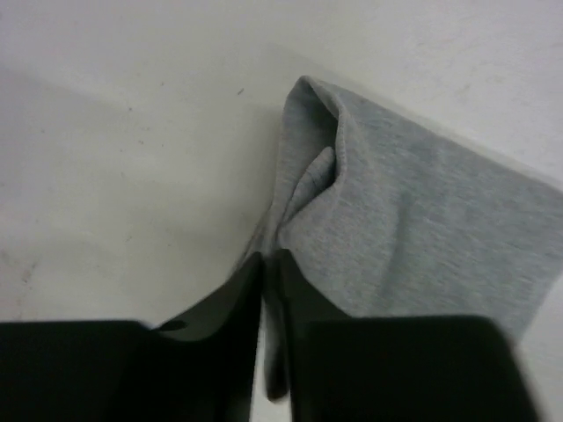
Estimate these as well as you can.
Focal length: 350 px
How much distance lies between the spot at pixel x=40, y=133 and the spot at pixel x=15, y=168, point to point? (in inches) 1.3 in
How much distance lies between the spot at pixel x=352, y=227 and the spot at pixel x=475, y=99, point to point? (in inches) 4.8 in
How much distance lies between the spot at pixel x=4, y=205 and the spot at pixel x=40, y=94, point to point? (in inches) 3.4 in
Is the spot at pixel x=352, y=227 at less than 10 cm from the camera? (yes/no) no
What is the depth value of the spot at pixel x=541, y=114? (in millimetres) 223 mm
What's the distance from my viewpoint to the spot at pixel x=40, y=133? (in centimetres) 24.8 cm
